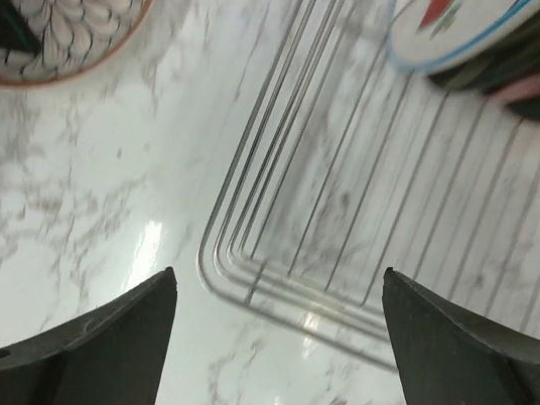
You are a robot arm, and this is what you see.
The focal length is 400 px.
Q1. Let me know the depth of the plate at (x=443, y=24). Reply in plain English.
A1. The range from the camera to the plate at (x=443, y=24) is 25.0 cm.

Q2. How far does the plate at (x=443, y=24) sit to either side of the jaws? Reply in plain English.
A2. Measured left/right from the fingertips, the plate at (x=443, y=24) sits 10.6 cm right.

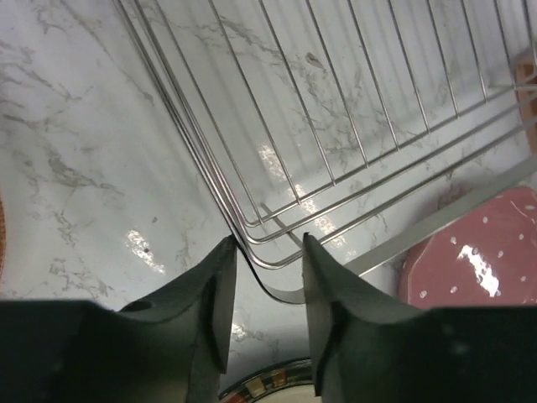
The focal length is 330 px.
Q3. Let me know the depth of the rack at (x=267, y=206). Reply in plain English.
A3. The range from the camera to the rack is 25.4 cm.

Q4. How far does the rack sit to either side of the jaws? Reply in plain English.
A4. Measured left/right from the fingertips, the rack sits 0.3 cm left.

